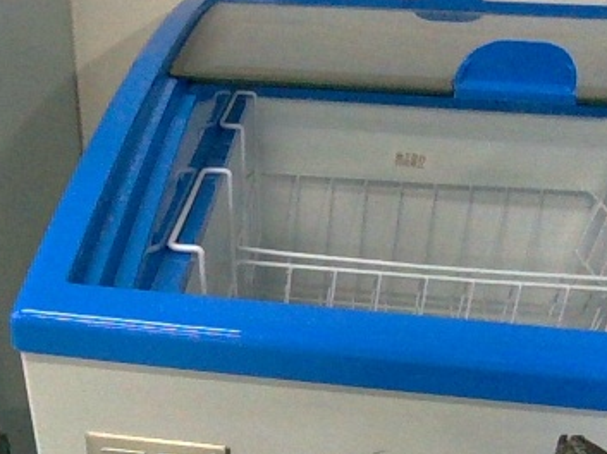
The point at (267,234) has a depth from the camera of 86 cm.
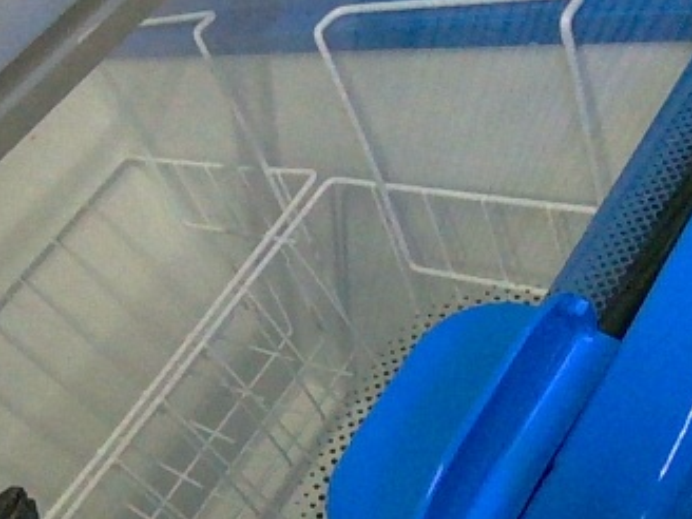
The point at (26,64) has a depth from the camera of 36 cm.
